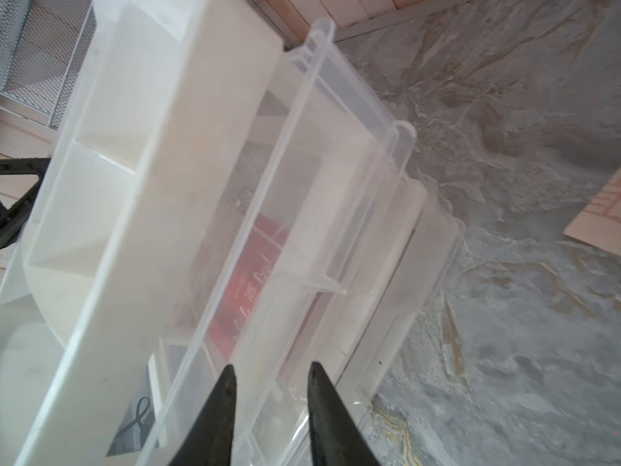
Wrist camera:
Operator: Which of these is closer to the viewer: the spot at [26, 119] or the spot at [167, 136]?
A) the spot at [167, 136]
B) the spot at [26, 119]
Robot: A
Operator: Tell me: the spot at [451, 112] or the spot at [107, 76], which is nearer the camera?
A) the spot at [451, 112]
B) the spot at [107, 76]
Robot: B
Operator: Tell me which of the spot at [111, 141] and the spot at [572, 339] sits nearer to the lens.
A) the spot at [572, 339]
B) the spot at [111, 141]
Robot: B
Operator: Could you estimate how far the spot at [581, 83] is from the camera?
A) 43.3 cm
B) 21.1 cm
C) 5.0 cm
D) 10.3 cm
Robot: B
Operator: Distance of the spot at [111, 141] relative to the spot at [107, 76]?
A) 5.0 cm
B) 2.4 cm
C) 1.6 cm
D) 3.5 cm
Robot: D
